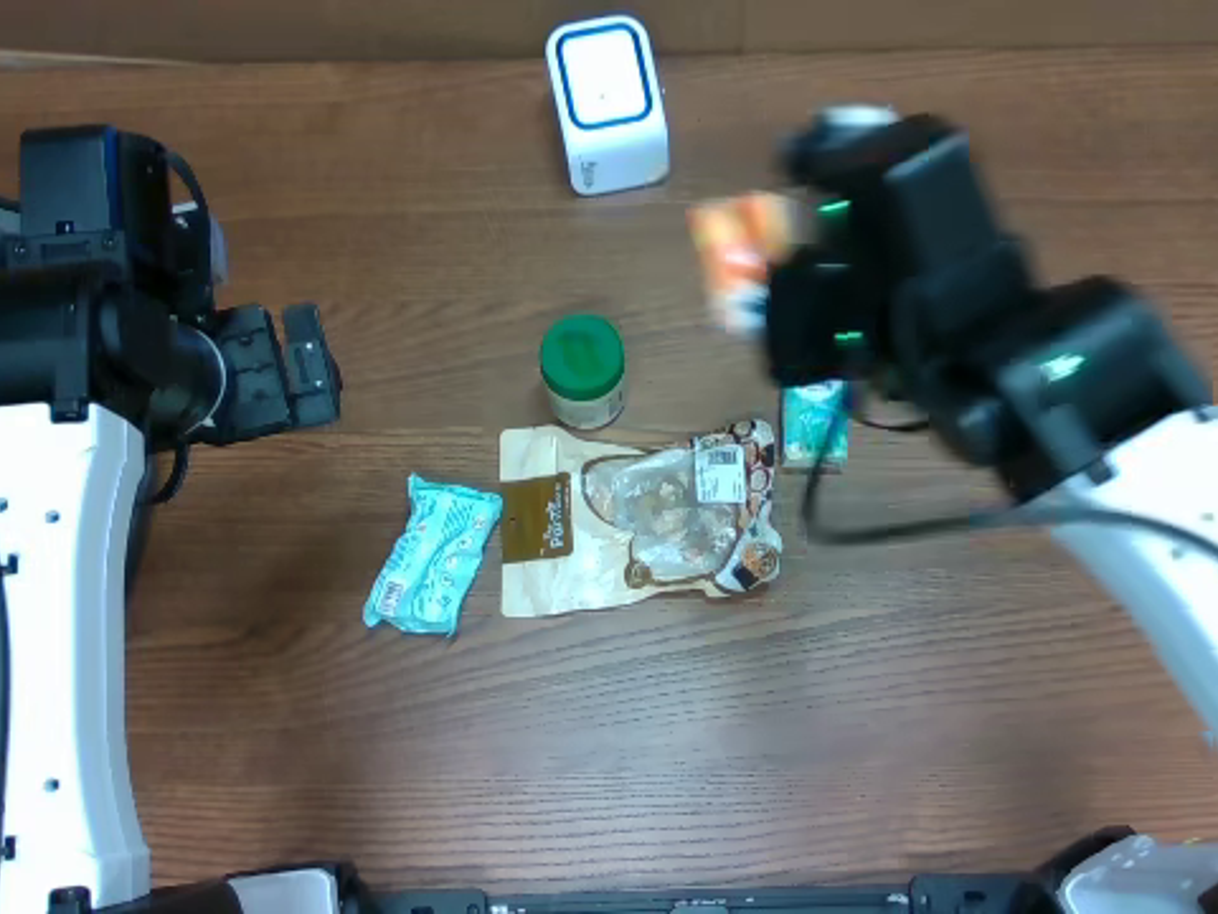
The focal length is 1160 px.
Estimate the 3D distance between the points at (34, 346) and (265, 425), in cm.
18.9
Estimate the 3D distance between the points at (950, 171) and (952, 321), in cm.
6.0
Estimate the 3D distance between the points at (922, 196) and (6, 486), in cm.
35.6
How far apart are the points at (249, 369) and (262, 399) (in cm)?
1.7
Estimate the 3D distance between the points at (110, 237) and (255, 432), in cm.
15.0
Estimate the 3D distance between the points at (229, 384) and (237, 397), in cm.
1.4
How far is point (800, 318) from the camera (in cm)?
58.9
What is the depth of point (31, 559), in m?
0.405
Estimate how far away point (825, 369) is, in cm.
60.1
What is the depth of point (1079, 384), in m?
0.425
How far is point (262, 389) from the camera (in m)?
0.609
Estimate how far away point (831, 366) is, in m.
0.601
